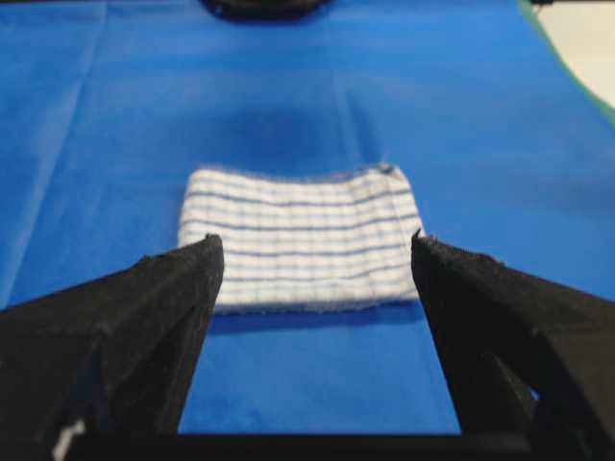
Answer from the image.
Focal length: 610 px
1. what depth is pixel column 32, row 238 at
0.475 metres
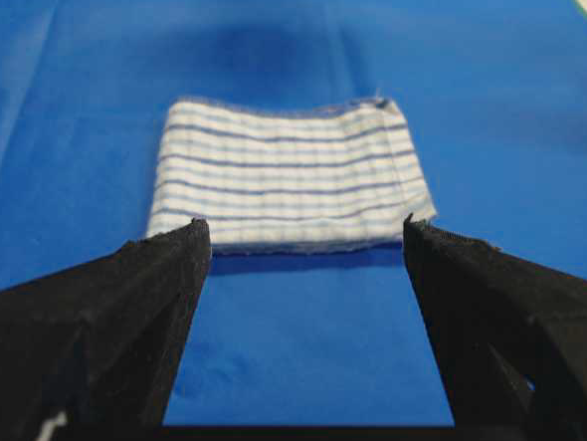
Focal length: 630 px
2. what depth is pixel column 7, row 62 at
0.547 metres
